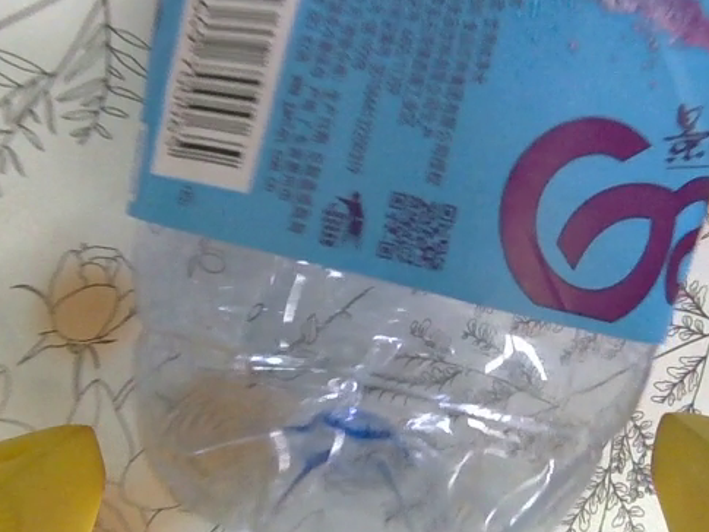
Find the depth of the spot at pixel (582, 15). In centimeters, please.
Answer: 7.2
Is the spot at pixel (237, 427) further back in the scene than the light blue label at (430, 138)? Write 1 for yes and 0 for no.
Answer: 1
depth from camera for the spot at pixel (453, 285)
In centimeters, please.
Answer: 7.4
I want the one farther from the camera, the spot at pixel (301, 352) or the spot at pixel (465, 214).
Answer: spot at pixel (301, 352)
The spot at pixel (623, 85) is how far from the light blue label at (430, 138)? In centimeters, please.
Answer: 2.7
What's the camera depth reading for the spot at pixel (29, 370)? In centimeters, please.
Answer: 11.0
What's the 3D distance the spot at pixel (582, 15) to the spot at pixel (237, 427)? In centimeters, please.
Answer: 9.9
